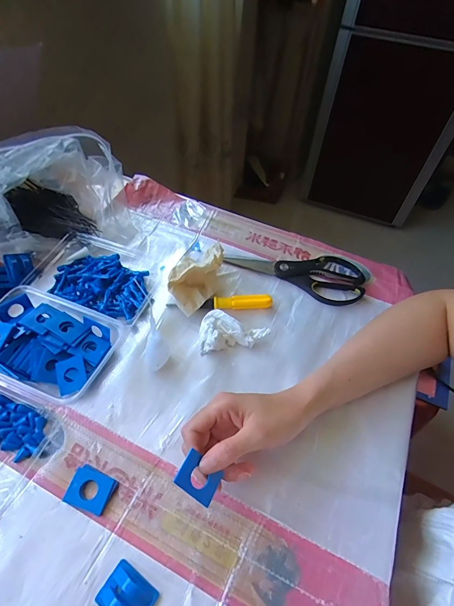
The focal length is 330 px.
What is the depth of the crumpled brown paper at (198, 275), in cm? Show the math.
Edges: (170, 295), (223, 249)
Physical span across the view ≈ 9.8 cm
Apparent span = √((223 − 170)² + (295 − 249)²) = 70 px
Distance from the camera = focal length × physical span ÷ apparent span = 330 × 9.8 ÷ 70 = 46.2 cm
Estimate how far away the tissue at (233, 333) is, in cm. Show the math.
Edges: (198, 341), (270, 330)
Physical span across the view ≈ 9.4 cm
Apparent span = √((270 − 198)² + (341 − 330)²) = 73 px
Distance from the camera = focal length × physical span ÷ apparent span = 330 × 9.4 ÷ 73 = 42.5 cm
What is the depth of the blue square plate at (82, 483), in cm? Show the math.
Edges: (100, 471), (79, 509)
Physical span across the view ≈ 4.3 cm
Apparent span = √((100 − 79)² + (509 − 471)²) = 43 px
Distance from the camera = focal length × physical span ÷ apparent span = 330 × 4.3 ÷ 43 = 33.0 cm
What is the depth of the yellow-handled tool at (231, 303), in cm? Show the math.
Edges: (200, 306), (272, 303)
Physical span across the view ≈ 10.1 cm
Apparent span = √((272 − 200)² + (306 − 303)²) = 72 px
Distance from the camera = focal length × physical span ÷ apparent span = 330 × 10.1 ÷ 72 = 46.3 cm
